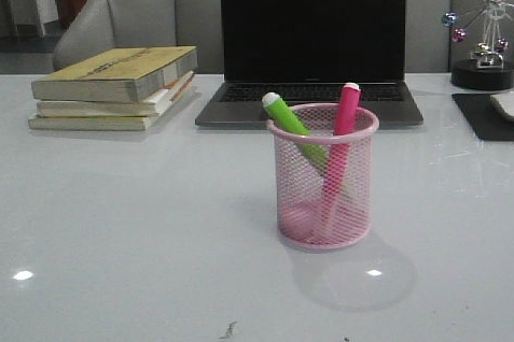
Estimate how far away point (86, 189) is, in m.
0.546
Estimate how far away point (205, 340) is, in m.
0.340
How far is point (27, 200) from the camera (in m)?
0.520
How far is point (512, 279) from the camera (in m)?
0.399
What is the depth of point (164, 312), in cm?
36.6
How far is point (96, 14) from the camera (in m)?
1.173
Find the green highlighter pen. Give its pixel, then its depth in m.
(271, 102), 0.420 m
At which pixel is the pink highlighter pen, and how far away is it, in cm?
(347, 114), 44.4 cm
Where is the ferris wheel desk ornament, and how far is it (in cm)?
(485, 68), 88.0 cm
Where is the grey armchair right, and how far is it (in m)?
(450, 13), 1.142 m
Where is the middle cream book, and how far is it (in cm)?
(152, 105), 69.7 cm
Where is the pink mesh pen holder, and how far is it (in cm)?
(323, 184), 40.7 cm
